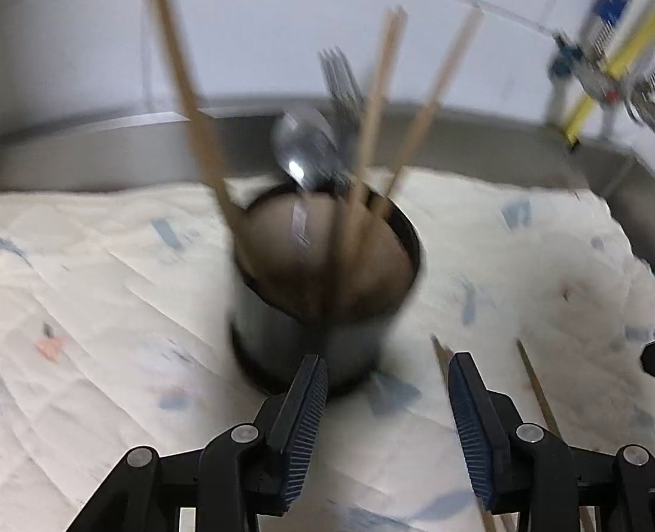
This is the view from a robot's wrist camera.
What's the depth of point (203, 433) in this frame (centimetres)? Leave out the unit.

21.7

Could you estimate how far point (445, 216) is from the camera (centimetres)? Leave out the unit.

35.7

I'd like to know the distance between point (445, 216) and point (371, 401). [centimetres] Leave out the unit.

20.2

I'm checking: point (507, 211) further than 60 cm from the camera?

no

